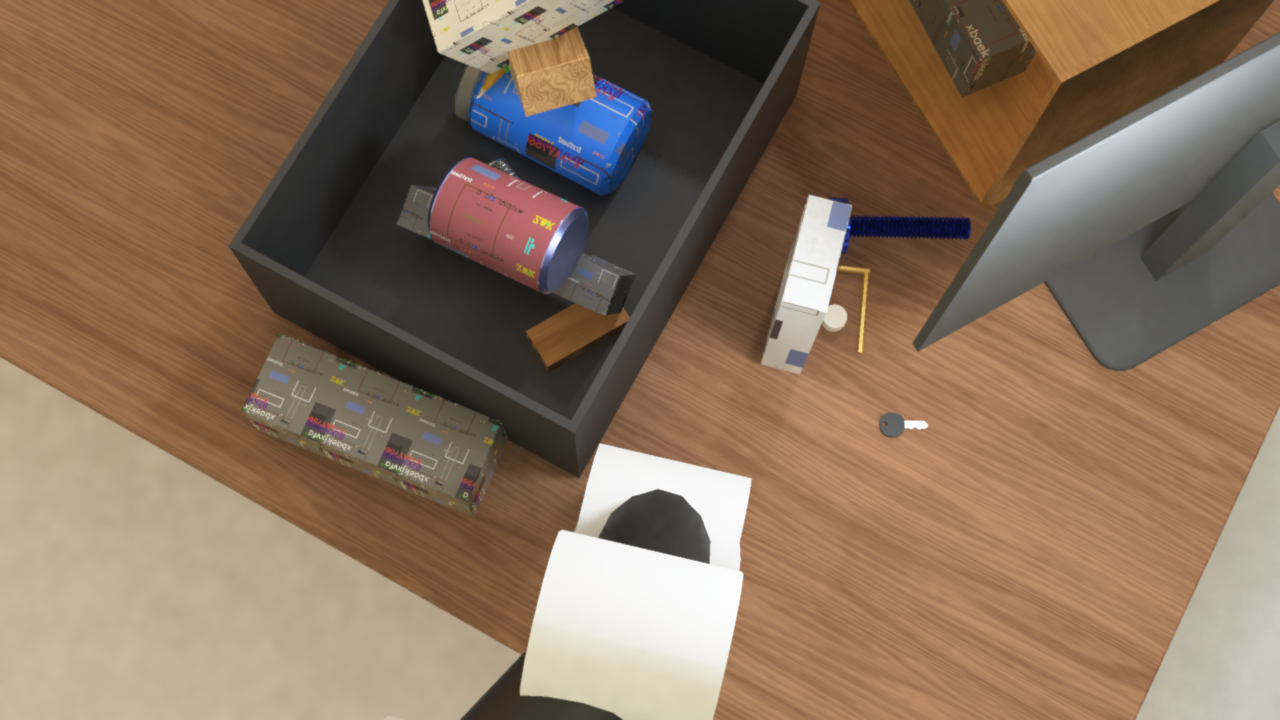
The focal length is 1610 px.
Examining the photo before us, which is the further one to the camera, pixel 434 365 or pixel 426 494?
pixel 426 494

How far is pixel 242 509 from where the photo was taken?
1.992 meters

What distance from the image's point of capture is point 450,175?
4.135ft

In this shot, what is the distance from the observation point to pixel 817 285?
120.7 cm

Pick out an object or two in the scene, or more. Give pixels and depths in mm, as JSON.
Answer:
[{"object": "box", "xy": [806, 283], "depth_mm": 1208}, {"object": "key", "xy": [898, 425], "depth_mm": 1360}]

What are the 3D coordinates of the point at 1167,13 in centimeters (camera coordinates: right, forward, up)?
(38.8, 118.4, 25.5)

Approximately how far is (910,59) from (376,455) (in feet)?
1.952

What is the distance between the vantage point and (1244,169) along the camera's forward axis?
46.44 inches

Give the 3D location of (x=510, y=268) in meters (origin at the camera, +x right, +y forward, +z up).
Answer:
(-0.101, 1.255, 0.071)

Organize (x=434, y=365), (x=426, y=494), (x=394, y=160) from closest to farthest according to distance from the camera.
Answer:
(x=434, y=365)
(x=426, y=494)
(x=394, y=160)

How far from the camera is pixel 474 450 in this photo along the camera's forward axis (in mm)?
1279

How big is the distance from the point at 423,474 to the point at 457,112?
0.322 metres

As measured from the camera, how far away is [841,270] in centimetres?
139.7

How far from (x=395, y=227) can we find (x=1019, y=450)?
0.568 metres

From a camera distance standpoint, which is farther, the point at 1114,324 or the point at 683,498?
the point at 1114,324

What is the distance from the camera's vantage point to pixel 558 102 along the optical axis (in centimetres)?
129.5

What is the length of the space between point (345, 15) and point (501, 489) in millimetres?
461

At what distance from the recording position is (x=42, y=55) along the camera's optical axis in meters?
1.442
